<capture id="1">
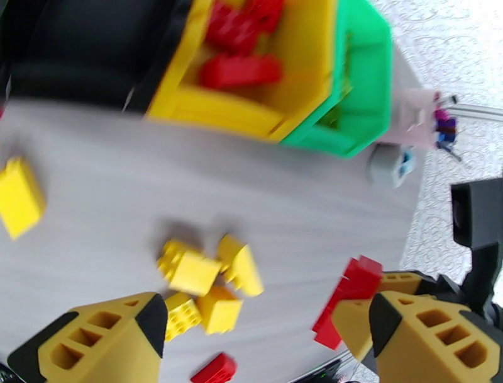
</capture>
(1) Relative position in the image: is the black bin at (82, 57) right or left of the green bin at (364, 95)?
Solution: left
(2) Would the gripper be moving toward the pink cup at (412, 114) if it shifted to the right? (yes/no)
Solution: yes
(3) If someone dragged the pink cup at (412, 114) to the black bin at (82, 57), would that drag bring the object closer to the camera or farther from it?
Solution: closer
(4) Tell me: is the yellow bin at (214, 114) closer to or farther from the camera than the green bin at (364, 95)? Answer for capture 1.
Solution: closer
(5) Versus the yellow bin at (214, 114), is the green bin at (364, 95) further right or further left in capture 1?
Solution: right
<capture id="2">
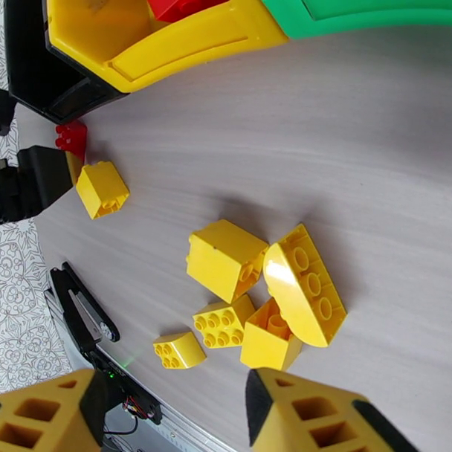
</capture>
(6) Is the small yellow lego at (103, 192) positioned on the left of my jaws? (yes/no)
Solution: yes
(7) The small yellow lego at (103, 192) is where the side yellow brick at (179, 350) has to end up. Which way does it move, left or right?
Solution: left
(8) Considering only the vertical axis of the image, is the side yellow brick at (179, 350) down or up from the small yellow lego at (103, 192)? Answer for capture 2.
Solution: down
